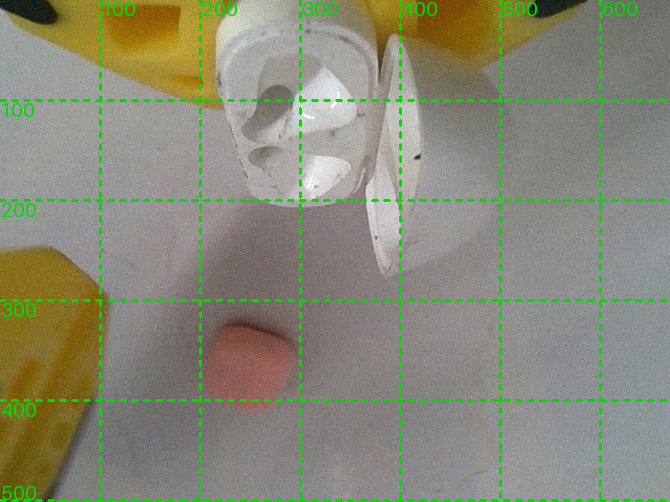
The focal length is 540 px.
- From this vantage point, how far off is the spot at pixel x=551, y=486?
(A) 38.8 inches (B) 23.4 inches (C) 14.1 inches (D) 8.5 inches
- C
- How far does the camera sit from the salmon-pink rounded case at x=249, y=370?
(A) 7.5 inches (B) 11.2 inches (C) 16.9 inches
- B
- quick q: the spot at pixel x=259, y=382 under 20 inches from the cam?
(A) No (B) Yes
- B
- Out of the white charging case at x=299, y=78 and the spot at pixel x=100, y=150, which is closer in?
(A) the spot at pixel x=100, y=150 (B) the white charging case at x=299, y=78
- B
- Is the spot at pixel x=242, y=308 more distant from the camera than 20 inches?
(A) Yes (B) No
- B
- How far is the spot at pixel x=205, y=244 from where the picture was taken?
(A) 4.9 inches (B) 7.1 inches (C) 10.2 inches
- C
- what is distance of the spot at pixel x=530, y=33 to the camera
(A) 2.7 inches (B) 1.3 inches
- A
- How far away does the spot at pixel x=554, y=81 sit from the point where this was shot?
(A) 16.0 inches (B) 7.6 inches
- B
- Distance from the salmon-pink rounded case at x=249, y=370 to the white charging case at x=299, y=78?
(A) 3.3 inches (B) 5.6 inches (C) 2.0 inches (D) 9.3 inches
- D
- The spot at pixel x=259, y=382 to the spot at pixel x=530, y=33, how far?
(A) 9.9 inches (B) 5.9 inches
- A
